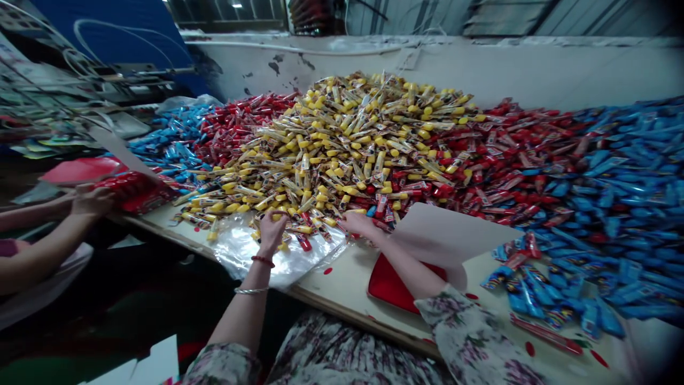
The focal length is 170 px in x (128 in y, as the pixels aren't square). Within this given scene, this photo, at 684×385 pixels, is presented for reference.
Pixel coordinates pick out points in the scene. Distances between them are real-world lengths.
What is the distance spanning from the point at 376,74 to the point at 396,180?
0.728 metres

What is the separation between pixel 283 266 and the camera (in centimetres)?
47.0

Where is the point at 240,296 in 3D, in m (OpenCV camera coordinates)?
(-0.168, 0.249, 0.301)

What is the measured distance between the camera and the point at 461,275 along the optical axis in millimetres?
408

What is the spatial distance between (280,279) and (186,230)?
41.5 centimetres

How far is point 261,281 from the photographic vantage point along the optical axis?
0.328 m

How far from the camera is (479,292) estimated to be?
44.0 centimetres

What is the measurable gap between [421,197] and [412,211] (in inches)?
13.82

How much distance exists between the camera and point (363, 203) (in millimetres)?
627

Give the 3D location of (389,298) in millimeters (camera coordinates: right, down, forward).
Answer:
(126, 323, 383)

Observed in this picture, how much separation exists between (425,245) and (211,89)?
189.9cm

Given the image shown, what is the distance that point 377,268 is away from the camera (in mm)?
420

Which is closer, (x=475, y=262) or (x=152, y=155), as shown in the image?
(x=475, y=262)

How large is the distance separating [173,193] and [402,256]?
0.905m

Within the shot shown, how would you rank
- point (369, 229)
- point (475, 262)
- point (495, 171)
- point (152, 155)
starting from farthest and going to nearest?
1. point (152, 155)
2. point (495, 171)
3. point (475, 262)
4. point (369, 229)

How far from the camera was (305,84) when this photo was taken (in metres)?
1.056

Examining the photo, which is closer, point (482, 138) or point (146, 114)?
point (482, 138)

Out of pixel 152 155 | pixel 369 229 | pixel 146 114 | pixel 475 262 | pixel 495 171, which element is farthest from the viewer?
pixel 146 114

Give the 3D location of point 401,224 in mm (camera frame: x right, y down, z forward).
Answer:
(150, 95, 373)

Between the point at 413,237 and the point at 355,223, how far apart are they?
13.5cm

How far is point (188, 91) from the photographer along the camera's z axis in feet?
4.006

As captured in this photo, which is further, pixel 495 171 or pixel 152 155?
pixel 152 155

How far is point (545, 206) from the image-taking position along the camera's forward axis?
0.609 m
